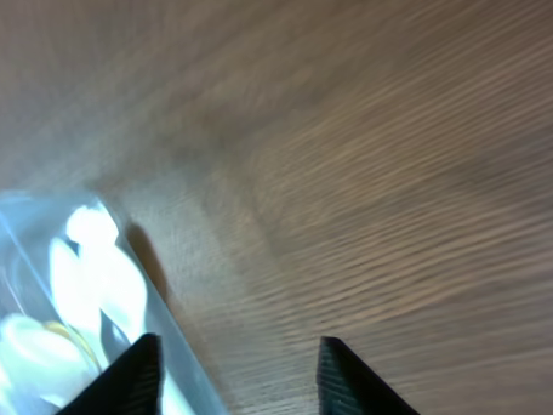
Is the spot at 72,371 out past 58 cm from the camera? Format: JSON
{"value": false}
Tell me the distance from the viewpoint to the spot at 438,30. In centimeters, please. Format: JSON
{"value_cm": 15.6}
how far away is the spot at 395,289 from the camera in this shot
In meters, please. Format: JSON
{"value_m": 0.180}
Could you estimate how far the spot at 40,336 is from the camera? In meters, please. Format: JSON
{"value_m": 0.248}
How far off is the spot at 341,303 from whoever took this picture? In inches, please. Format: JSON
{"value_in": 7.4}
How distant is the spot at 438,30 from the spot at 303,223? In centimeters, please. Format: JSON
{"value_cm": 9.5}
